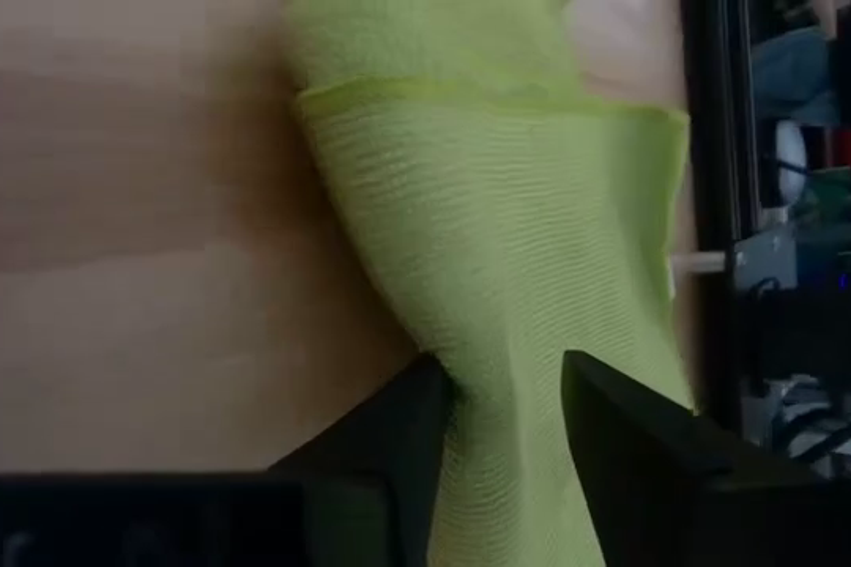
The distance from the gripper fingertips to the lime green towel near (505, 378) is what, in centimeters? roughly 0.3 cm
